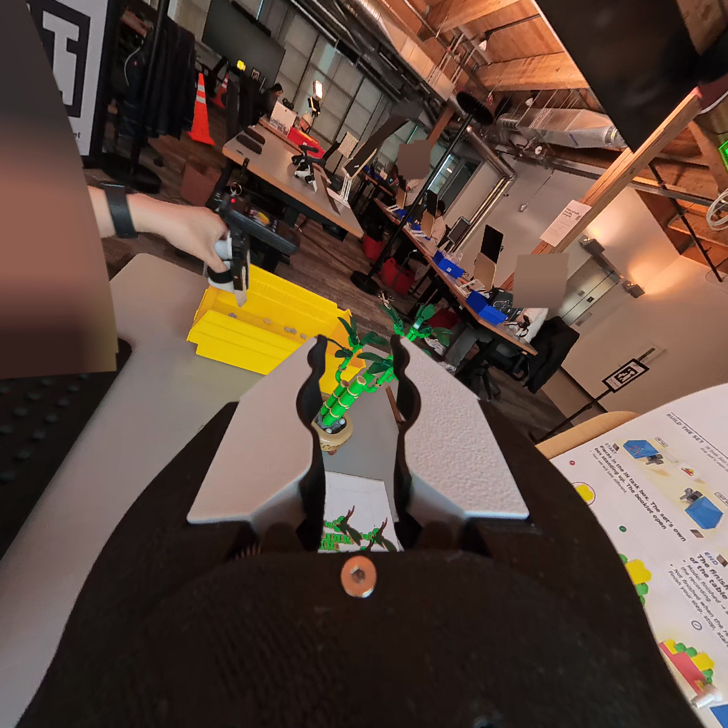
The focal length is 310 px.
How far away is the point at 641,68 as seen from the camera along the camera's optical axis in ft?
7.490

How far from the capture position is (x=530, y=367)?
2.909m

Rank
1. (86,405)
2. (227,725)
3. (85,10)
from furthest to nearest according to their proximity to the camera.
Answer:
(85,10), (86,405), (227,725)

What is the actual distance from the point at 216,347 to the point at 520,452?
50.9 cm

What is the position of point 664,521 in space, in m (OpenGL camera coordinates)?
(0.329, -0.173, -0.335)

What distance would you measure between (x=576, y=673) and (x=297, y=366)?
96mm

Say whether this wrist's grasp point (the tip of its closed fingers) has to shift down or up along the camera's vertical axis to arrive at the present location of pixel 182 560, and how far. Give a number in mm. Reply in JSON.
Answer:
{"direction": "down", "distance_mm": 49}

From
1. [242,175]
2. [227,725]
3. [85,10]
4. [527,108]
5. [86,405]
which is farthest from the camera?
[527,108]

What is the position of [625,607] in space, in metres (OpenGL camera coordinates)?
(0.043, -0.040, -0.050)

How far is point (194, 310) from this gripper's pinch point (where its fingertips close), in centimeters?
54.3

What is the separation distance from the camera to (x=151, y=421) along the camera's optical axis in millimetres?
385

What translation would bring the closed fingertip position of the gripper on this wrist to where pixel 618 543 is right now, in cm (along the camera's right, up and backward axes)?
(29.1, -21.7, -19.4)

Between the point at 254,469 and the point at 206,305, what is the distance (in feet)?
1.790

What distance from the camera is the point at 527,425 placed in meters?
3.303

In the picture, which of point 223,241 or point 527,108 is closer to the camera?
point 223,241

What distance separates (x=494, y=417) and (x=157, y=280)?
2.241ft

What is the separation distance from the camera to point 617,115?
2455 millimetres

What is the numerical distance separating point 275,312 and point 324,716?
69.7cm

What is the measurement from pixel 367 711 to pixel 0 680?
0.342m

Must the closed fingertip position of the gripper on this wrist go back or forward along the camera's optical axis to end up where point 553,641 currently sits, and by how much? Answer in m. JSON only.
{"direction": "back", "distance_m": 0.110}

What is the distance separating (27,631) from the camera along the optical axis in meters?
0.225

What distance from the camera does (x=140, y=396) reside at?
0.401 metres

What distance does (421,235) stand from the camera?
3.651 metres

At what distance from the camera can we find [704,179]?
3940 millimetres

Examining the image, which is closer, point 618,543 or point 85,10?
point 618,543

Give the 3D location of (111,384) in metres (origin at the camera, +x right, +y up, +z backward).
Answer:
(-0.313, -0.026, -0.379)

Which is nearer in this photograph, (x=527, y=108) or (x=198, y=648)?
(x=198, y=648)
